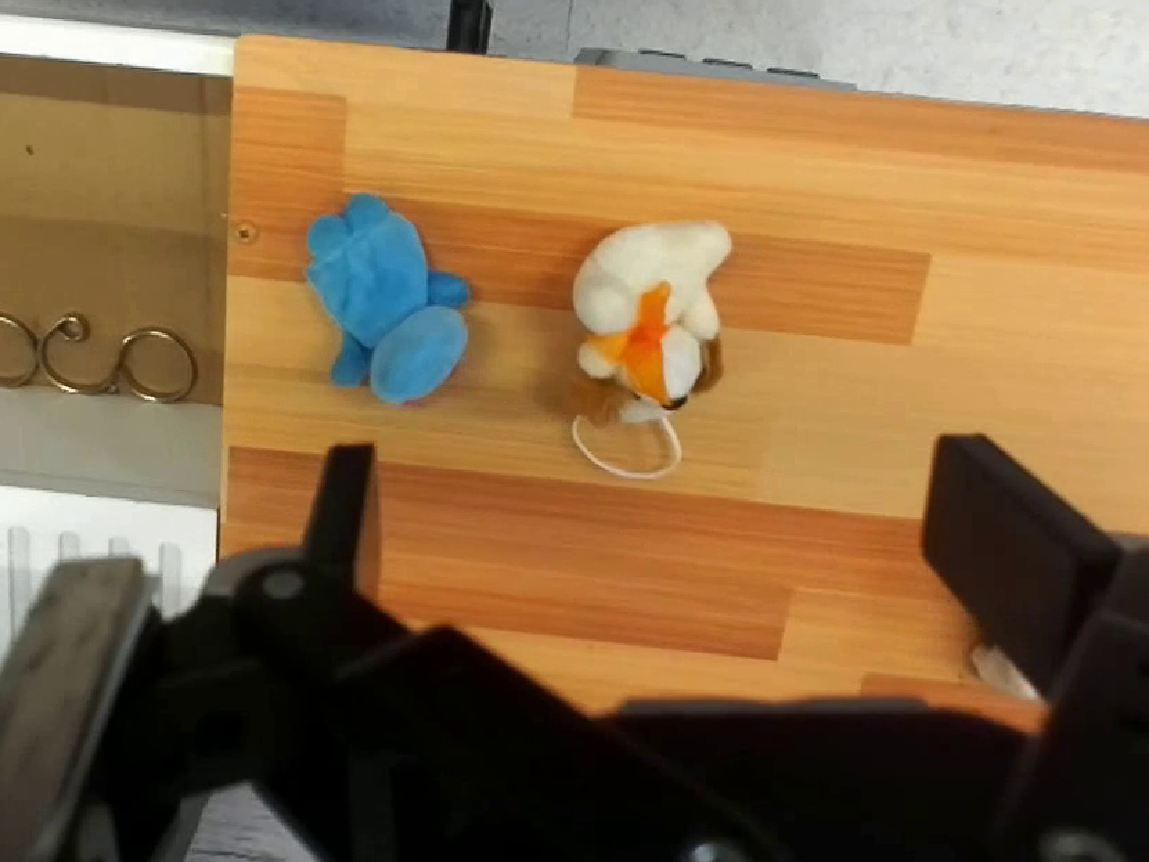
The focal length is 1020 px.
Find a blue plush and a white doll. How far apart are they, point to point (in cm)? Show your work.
Blue plush: pixel (380, 298), depth ~ 32.3 cm
White doll: pixel (645, 287), depth ~ 33.4 cm
Offset across the image ~ 8.6 cm
Depth offset = 33.4 - 32.3 = 1.1 cm
Total distance = sqrt(offset across the image**2 + depth offset**2) = sqrt(8.6**2 + 1.1**2) = 8.7 cm
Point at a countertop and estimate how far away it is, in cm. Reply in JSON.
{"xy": [1065, 354], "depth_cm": 35.3}
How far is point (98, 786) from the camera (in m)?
0.085
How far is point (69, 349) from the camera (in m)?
0.460
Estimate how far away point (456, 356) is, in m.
0.322
